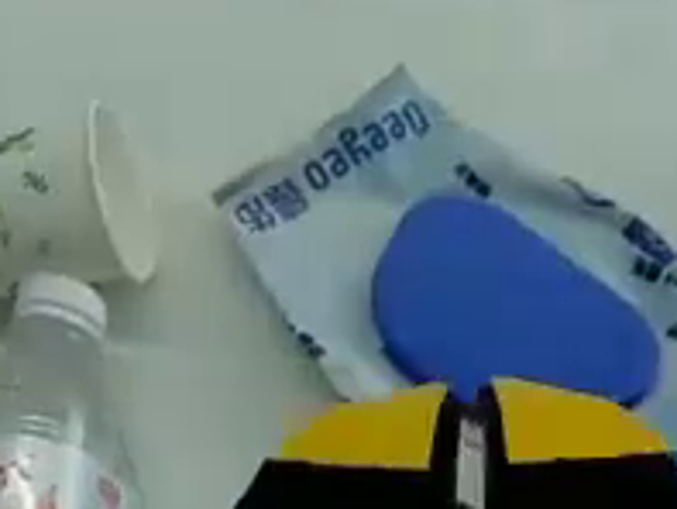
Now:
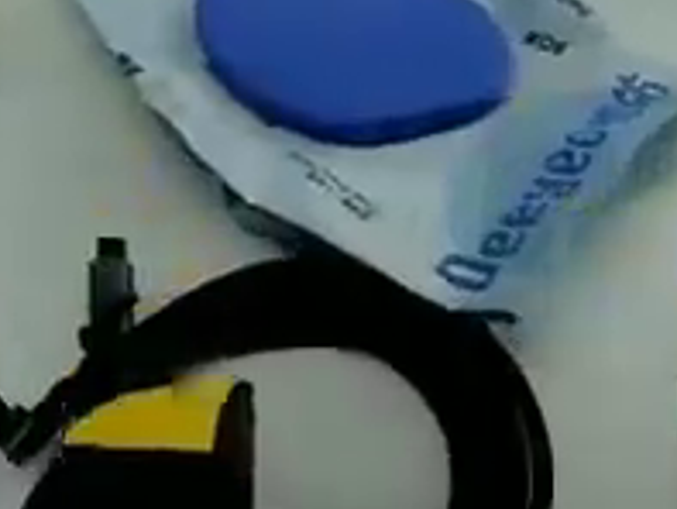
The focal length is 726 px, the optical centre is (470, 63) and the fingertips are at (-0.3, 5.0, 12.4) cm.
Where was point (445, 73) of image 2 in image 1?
[598, 370]
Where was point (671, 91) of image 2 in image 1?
out of view
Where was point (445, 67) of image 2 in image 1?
[598, 363]
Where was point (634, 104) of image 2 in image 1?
out of view
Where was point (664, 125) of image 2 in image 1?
out of view
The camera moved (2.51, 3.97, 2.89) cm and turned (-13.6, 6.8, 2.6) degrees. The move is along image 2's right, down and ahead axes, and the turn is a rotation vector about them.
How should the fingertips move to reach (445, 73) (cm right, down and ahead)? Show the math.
In image 1: (598, 370)
Lens distortion: too large to triangulate
Depth by eye ~ 20.9 cm
Right of the camera = (x - centre x) * depth / focal length = (445 - 470) * 20.9 / 726 = -0.7 cm
Down from the camera = (y - centre y) * depth / focal length = (73 - 63) * 20.9 / 726 = 0.3 cm
Offset = (right, down, depth) - fingertips = (-0.7, 0.3, 20.9) - (-0.3, 5.0, 12.4) = (-0.4, -4.7, 8.5) cm
Would the fingertips close on that exact spot? no
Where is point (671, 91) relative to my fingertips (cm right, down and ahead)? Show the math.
In image 1: out of view, so can't triangulate
Depth by eye ~ 20.0 cm
Right of the camera ~ 5.7 cm
Down from the camera ~ 0.8 cm
Offset = (right, down, depth) - fingertips = (5.7, 0.8, 20.0) - (-0.3, 5.0, 12.4) = (6.0, -4.2, 7.6) cm
Would the fingertips close on that exact spot? no
